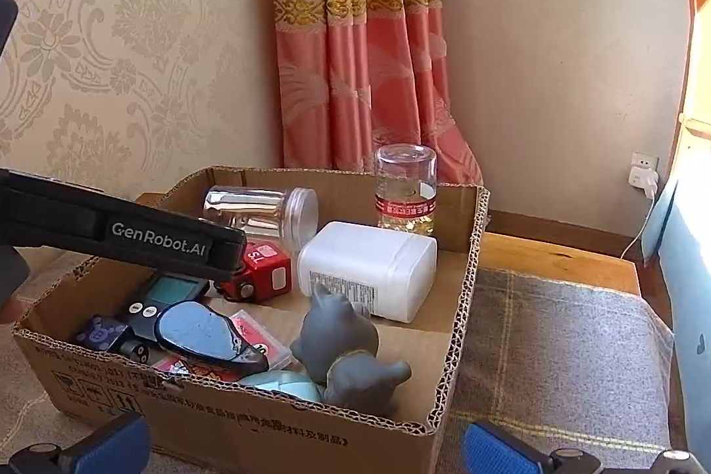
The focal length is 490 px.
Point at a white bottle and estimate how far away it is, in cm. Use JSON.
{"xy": [385, 269], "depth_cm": 31.2}
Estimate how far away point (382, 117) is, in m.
0.984
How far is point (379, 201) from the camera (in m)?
0.356
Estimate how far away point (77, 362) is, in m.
0.245
